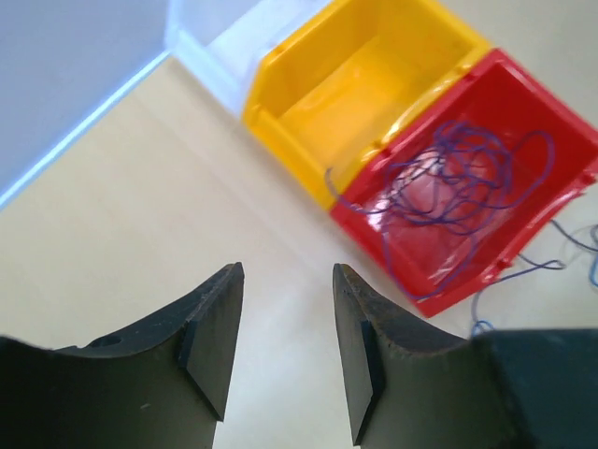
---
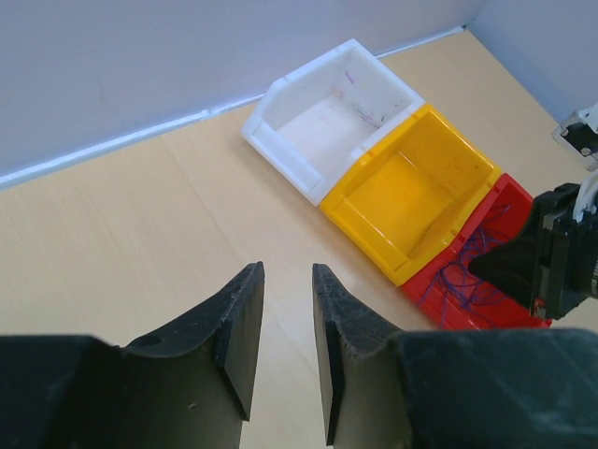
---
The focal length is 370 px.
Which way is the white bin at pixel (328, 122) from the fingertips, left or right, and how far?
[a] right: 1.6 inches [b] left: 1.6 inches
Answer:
a
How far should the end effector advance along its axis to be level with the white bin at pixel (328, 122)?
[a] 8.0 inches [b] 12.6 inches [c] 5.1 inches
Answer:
b
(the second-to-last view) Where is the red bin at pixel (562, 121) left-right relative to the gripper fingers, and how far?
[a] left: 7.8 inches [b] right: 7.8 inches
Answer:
b
